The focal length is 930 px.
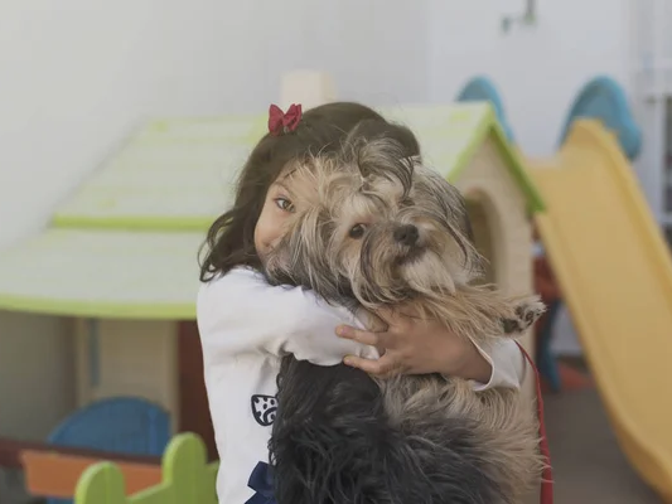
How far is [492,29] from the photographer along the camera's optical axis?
16.3ft

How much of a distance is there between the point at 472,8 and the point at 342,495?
4379 mm

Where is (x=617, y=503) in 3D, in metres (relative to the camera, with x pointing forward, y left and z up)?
(2.70, -0.82, -0.73)

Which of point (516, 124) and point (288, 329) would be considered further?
point (516, 124)

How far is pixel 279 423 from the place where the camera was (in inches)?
42.1

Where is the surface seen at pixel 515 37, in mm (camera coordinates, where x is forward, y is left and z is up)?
(4911, -946, 1136)

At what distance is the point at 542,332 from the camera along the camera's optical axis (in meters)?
4.00

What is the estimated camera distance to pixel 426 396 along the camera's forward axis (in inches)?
43.0

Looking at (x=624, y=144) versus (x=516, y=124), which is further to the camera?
(x=516, y=124)

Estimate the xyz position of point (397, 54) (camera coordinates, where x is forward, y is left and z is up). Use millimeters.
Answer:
(4843, -322, 1028)

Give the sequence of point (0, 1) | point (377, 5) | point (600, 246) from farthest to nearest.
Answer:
point (377, 5), point (600, 246), point (0, 1)

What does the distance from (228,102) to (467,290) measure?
2503 millimetres

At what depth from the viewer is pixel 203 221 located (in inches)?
94.7

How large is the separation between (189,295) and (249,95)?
5.86ft

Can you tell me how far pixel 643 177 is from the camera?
15.4 ft

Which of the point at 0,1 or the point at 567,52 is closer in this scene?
the point at 0,1

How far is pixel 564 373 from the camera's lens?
168 inches

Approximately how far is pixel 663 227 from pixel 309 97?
283cm

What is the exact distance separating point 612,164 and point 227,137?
163 centimetres

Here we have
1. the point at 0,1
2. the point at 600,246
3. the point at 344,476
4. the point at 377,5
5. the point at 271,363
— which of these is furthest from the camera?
the point at 377,5

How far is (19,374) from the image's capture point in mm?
2591

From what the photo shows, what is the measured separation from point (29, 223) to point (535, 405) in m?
1.68

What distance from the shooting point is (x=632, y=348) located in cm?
309
